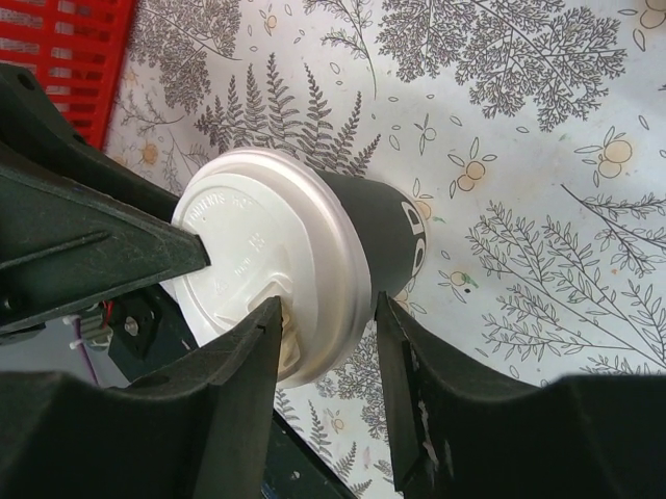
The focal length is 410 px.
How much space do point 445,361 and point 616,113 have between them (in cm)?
15.6

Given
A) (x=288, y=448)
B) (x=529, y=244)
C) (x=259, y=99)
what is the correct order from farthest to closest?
1. (x=288, y=448)
2. (x=259, y=99)
3. (x=529, y=244)

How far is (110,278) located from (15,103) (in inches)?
3.45

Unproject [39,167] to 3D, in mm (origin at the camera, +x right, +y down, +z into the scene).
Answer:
(-106, -31, 146)

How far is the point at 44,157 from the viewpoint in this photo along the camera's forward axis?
175 millimetres

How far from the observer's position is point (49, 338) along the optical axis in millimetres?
531

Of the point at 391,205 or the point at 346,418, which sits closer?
the point at 391,205

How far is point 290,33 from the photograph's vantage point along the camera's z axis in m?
0.255

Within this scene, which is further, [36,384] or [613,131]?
[613,131]

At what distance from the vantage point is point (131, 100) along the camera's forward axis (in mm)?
351

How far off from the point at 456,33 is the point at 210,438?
213mm

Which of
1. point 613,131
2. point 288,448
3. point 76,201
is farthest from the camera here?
point 288,448

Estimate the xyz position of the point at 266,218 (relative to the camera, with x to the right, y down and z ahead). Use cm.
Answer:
(-2.2, -1.2, 13.5)

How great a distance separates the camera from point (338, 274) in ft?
0.427

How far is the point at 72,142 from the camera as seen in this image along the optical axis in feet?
0.584

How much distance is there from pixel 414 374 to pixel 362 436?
0.713 ft

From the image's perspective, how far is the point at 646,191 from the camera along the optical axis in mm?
173

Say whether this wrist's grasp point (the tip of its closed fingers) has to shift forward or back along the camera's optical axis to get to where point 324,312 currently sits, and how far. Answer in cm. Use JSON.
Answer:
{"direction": "back", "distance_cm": 1.9}

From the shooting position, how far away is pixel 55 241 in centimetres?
14.9

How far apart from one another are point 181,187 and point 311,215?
24.1cm

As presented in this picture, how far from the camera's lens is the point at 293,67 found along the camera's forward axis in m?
0.258

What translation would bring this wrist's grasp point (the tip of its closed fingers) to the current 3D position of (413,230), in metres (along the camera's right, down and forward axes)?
(0.043, -0.031, 0.062)

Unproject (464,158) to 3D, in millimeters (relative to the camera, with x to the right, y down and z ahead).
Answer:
(68, -50, 212)

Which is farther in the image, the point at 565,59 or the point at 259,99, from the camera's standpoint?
the point at 259,99

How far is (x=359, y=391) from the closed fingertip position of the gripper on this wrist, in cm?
14.5

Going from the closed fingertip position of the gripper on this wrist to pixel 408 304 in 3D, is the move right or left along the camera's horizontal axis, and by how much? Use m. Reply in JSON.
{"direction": "right", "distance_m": 0.046}

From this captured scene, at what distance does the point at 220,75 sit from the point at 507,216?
0.219 meters
